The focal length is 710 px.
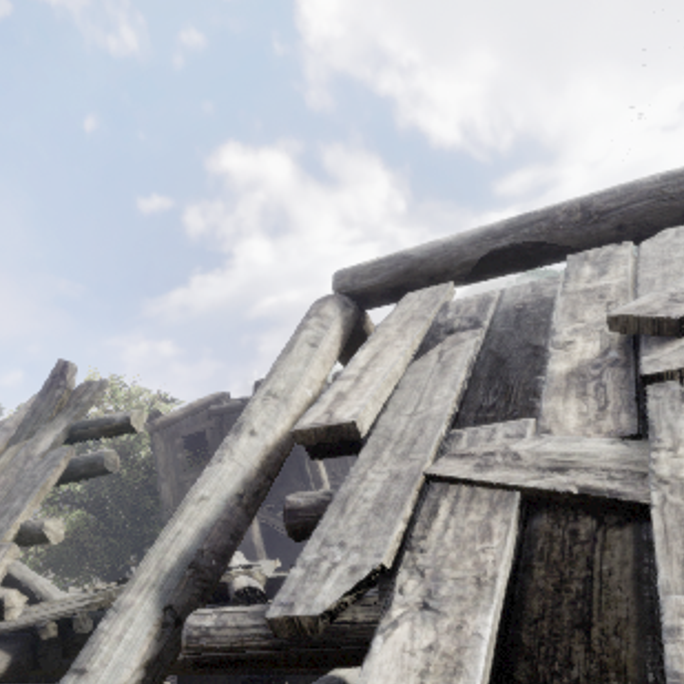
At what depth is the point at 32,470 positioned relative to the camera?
6051 millimetres

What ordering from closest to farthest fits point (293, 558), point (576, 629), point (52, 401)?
point (576, 629), point (52, 401), point (293, 558)

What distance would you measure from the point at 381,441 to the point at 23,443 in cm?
479

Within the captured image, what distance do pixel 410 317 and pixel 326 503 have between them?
2.17 m

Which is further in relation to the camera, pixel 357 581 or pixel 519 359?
pixel 519 359

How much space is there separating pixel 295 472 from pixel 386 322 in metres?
18.0

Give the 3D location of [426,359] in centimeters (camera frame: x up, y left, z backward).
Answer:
(-13, -45, -439)

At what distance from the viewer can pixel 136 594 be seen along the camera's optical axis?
11.1ft

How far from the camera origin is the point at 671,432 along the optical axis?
108 inches

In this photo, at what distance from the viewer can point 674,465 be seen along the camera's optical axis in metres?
2.54

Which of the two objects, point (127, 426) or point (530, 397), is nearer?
point (530, 397)

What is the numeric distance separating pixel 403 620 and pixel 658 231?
4.17 metres

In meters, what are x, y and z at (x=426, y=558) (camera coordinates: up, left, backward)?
(-0.78, -0.28, -2.58)

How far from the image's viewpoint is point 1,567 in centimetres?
477

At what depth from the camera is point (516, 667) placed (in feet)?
6.72

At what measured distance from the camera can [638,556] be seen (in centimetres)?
234

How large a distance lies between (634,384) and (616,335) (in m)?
0.58

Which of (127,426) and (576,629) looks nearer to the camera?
(576,629)

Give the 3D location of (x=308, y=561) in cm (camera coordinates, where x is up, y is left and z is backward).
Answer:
(-86, 14, -273)

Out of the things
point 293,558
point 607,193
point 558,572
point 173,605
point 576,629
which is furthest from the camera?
point 293,558

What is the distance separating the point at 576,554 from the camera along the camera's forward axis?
2.43 meters

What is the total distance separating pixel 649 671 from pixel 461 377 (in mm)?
2132

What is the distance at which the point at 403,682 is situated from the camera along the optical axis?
2.05 m
